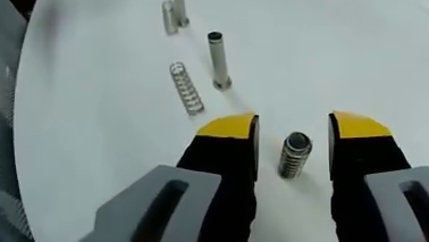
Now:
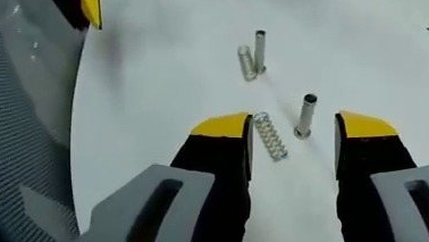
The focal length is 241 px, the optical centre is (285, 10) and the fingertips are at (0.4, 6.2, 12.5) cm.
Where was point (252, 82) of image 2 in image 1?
[174, 36]
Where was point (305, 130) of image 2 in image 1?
[224, 78]
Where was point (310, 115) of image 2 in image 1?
[223, 58]
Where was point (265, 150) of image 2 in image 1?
[182, 105]
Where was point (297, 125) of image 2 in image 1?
[215, 75]
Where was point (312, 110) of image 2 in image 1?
[223, 52]
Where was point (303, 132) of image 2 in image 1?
[222, 82]
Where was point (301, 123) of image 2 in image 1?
[216, 70]
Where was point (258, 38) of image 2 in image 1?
out of view
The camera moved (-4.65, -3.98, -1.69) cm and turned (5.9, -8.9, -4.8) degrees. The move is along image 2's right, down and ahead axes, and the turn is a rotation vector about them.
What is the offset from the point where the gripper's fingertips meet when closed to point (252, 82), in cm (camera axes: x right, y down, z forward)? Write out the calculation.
In image 1: (174, 36)
Lens distortion: too large to triangulate
Depth by eye: about 27.4 cm
Right of the camera: about -3.9 cm
Down from the camera: about 8.5 cm
Offset = (right, down, depth) - fingertips = (-3.9, 8.5, 27.4) - (0.4, 6.2, 12.5) = (-4.3, 2.3, 14.9) cm
Between the fingers? no
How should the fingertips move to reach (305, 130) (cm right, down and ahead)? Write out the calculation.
In image 1: (224, 78)
Lens distortion: too large to triangulate
Depth by eye: about 20.9 cm
Right of the camera: about 1.9 cm
Down from the camera: about 11.4 cm
Offset = (right, down, depth) - fingertips = (1.9, 11.4, 20.9) - (0.4, 6.2, 12.5) = (1.5, 5.2, 8.4) cm
Between the fingers? no
